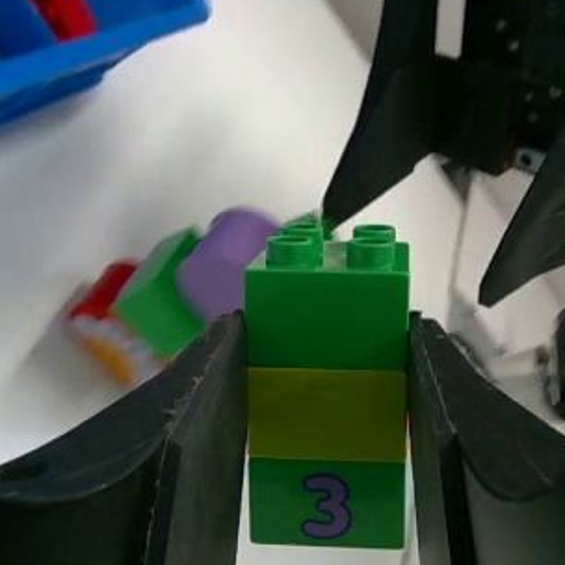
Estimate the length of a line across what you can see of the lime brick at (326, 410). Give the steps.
Physical size ~ 1.8 cm
Edges: (325, 458), (327, 370)
Size in pixels = sqrt((327 - 325)**2 + (458 - 370)**2) = 88 px
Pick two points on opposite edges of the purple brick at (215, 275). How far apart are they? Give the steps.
Physical size ~ 4.6 cm
Edges: (198, 311), (248, 209)
Size in pixels = sqrt((248 - 198)**2 + (311 - 209)**2) = 114 px
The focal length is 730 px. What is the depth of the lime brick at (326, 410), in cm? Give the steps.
Depth = focal length * physical size / size in pixels = 730 * 1.8 / 88 = 14.9 cm
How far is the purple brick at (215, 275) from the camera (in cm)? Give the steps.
Depth = focal length * physical size / size in pixels = 730 * 4.6 / 114 = 29.5 cm
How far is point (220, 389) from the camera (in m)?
0.111
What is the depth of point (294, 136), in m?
0.561
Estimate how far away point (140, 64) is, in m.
0.442
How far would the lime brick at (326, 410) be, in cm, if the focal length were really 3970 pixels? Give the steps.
Depth = focal length * physical size / size in pixels = 3970 * 1.8 / 88 = 81.2 cm
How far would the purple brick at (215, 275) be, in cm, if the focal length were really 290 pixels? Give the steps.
Depth = focal length * physical size / size in pixels = 290 * 4.6 / 114 = 11.7 cm
